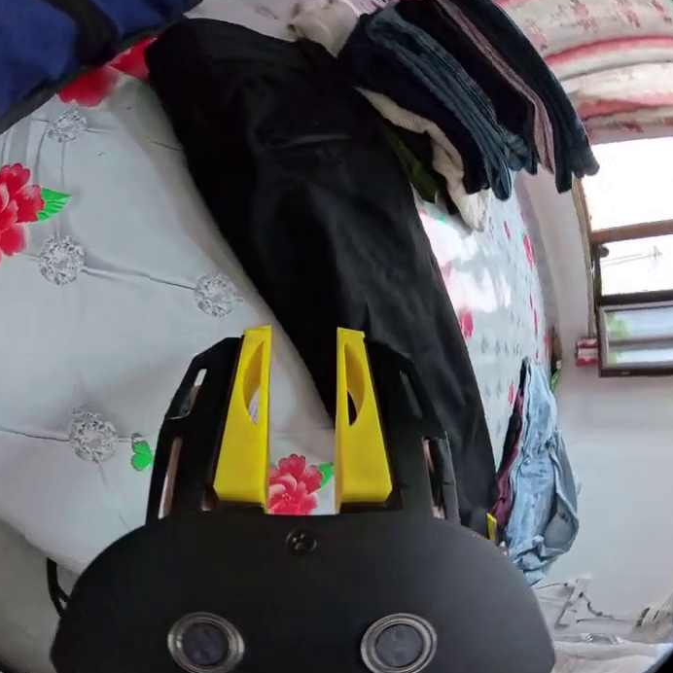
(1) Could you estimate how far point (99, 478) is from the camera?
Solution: About 12.8cm.
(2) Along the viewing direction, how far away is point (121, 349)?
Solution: About 15.2cm.
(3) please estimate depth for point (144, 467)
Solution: About 15.3cm.
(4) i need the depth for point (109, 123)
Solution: About 12.9cm.
